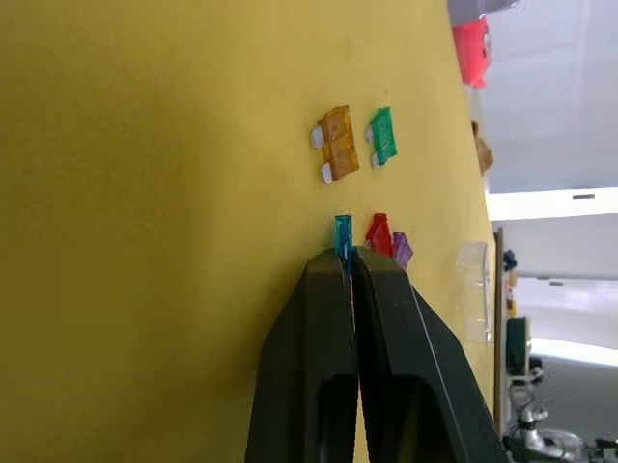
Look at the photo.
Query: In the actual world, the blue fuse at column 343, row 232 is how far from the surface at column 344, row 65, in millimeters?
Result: 60 millimeters
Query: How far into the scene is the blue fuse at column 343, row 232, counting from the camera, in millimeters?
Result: 108 millimeters
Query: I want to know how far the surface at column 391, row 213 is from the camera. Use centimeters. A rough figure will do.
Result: 17 centimeters
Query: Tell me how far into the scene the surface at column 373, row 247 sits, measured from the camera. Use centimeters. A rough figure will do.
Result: 14 centimeters
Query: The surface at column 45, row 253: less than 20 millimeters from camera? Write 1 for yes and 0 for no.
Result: 0
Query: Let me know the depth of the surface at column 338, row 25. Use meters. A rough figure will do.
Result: 0.12 meters
